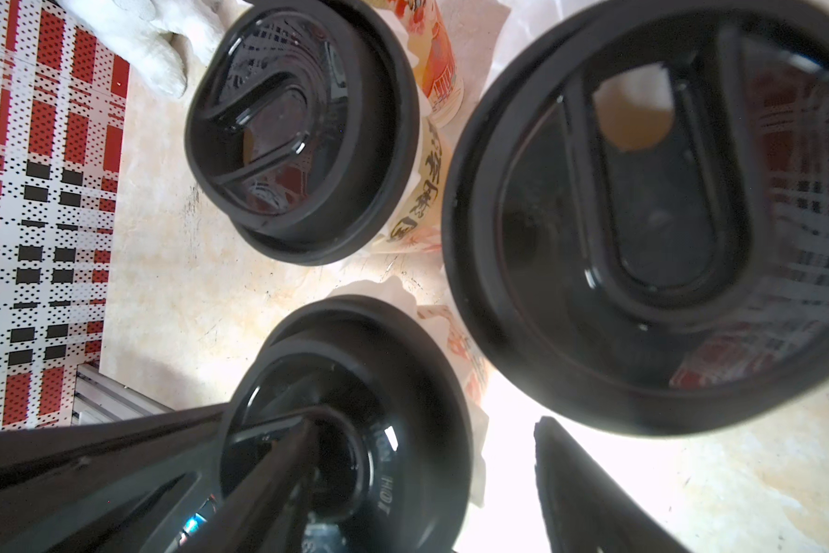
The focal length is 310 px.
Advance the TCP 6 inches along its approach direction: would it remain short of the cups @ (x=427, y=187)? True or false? False.
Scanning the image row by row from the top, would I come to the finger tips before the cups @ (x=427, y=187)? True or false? False.
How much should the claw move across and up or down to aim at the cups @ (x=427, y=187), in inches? Right: 0.0 inches, up: 2.2 inches.
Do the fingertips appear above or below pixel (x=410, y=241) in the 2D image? Below.
